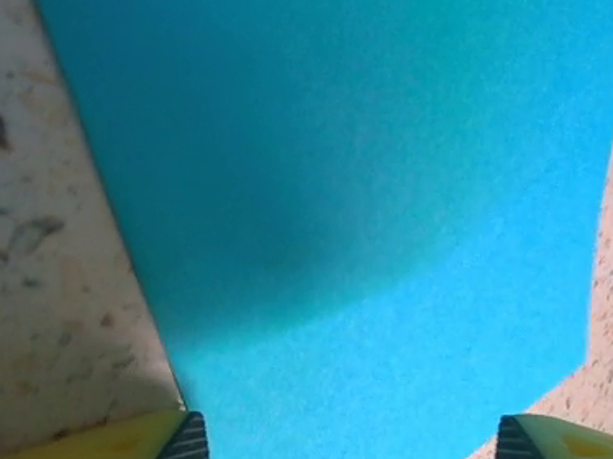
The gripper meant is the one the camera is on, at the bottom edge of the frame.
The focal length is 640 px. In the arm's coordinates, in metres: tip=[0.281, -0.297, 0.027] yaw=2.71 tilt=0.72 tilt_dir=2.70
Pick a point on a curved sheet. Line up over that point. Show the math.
Curved sheet: pixel (345, 35)
Going straight down, the gripper lands at: (282, 379)
Gap right in the picture ≈ 0.013 m
Gap up in the picture ≈ 0.055 m
Picture right, in the arm's axes = (cos(yaw), sin(yaw)) = (cos(2.71), sin(2.71)) = (-0.908, 0.418)
Picture up, in the arm's axes = (-sin(yaw), cos(yaw)) = (-0.418, -0.908)
Move = gap right * picture right + gap up * picture up = 0.013 * (-0.908, 0.418) + 0.055 * (-0.418, -0.908) = (-0.035, -0.045) m
Target = tip + move = (0.281, -0.297) + (-0.035, -0.045) = (0.246, -0.342) m
Distance to move = sqrt((-0.035)^2 + (-0.045)^2) = 0.057 m
Lined up before the move (within 0.02 m)? 0.057 >= 0.02, so no
